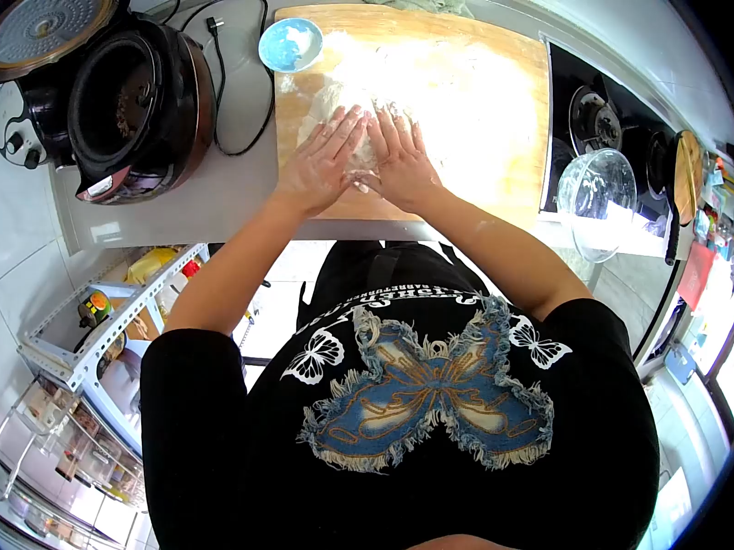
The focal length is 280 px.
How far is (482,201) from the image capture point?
21.21 inches

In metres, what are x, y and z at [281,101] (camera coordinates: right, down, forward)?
(-0.150, -0.325, 0.434)

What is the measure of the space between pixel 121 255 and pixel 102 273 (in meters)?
0.106

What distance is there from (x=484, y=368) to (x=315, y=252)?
4.266ft

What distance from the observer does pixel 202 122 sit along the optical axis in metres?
0.350

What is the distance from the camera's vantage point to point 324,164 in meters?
0.373

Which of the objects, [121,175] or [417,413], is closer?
[417,413]

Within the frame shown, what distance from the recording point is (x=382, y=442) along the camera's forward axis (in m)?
0.160

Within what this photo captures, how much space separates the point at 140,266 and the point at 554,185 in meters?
1.141

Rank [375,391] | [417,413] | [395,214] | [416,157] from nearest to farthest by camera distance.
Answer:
[417,413], [375,391], [416,157], [395,214]

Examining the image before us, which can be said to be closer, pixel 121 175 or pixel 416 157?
pixel 121 175

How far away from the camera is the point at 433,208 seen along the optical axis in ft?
1.247

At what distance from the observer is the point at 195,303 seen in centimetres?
30.5

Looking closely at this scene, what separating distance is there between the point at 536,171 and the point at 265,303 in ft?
4.830

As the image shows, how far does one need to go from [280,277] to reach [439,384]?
1373 millimetres

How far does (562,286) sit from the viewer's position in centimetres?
26.4

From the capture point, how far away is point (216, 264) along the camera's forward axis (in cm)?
31.9

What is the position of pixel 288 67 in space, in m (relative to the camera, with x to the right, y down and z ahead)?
(-0.127, -0.370, 0.385)

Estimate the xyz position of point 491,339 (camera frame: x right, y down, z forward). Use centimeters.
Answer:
(9.9, 5.1, 20.3)

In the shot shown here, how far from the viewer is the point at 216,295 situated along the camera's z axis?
31.8cm

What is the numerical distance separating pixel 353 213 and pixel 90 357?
63.7 cm

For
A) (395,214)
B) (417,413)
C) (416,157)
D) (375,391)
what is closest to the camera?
(417,413)
